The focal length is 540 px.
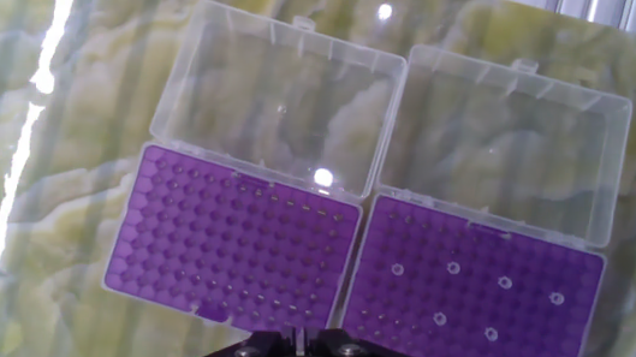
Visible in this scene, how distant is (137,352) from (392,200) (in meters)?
0.181

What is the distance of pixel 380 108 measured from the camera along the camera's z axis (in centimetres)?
32.7

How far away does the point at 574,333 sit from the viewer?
0.905 ft

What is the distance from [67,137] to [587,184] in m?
0.312

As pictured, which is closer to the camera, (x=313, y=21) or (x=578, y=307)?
(x=578, y=307)

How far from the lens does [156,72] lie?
332 mm

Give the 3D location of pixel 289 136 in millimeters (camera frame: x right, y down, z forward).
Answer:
(-17, -25, 328)

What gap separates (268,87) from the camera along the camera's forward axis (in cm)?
32.9

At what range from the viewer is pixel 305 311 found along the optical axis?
28.0cm

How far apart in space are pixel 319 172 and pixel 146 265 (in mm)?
112

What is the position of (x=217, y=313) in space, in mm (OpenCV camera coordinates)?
(-53, 70, 281)

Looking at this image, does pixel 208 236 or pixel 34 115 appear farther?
pixel 34 115

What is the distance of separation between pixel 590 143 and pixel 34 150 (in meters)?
0.334

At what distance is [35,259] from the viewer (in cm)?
33.0

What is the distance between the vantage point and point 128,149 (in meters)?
0.331

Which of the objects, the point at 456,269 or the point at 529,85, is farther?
the point at 529,85

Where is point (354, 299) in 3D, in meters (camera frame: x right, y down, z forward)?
(0.019, 0.063, 0.280)

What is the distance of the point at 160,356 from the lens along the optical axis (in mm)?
326

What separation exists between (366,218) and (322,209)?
2.5 centimetres

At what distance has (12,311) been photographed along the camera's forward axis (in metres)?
0.330
